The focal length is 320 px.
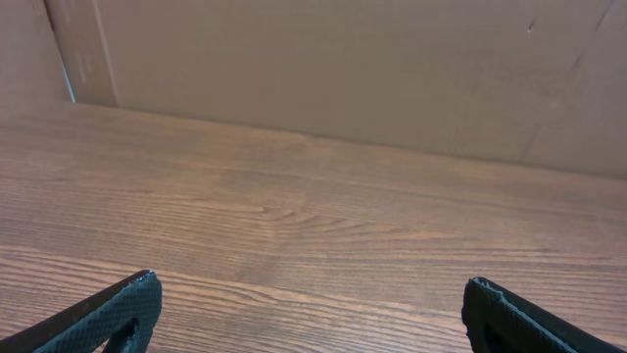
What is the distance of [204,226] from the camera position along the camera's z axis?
361 millimetres

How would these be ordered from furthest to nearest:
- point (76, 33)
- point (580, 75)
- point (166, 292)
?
1. point (76, 33)
2. point (580, 75)
3. point (166, 292)

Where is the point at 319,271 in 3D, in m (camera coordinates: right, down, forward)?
(0.005, 0.095, 0.324)

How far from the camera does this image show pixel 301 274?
317mm

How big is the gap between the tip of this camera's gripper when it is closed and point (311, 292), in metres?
0.22

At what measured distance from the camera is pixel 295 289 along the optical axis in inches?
11.85

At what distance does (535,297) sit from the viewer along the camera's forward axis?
32.7cm

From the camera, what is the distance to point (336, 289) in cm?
30.7

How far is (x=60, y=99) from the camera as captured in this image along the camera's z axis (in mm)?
616

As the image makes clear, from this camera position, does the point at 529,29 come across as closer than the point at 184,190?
No

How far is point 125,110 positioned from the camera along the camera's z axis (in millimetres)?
625

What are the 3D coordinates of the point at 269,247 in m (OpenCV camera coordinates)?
(-0.049, 0.076, 0.345)

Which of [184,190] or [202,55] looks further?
[202,55]

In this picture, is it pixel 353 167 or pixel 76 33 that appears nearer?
pixel 353 167

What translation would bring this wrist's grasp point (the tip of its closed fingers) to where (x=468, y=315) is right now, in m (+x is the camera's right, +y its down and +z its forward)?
(0.046, 0.007, -0.002)

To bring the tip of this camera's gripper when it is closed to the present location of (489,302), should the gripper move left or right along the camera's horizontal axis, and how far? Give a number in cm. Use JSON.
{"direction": "right", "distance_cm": 4.6}

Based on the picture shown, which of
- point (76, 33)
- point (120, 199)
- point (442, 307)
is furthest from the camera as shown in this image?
point (76, 33)

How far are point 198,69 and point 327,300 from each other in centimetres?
47.3

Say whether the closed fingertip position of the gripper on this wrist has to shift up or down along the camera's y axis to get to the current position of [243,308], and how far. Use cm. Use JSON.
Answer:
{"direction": "down", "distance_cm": 8.1}

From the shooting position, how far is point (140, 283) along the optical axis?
0.280ft

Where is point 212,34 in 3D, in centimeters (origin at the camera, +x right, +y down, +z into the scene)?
(-17.4, -24.2, 53.7)

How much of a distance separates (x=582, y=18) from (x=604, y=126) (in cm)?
21.3

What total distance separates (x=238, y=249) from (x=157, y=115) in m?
0.42

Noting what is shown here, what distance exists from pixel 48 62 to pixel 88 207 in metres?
0.39

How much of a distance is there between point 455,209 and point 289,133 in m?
0.33

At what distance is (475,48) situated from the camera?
0.51m

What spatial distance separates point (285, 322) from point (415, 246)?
7.21 inches
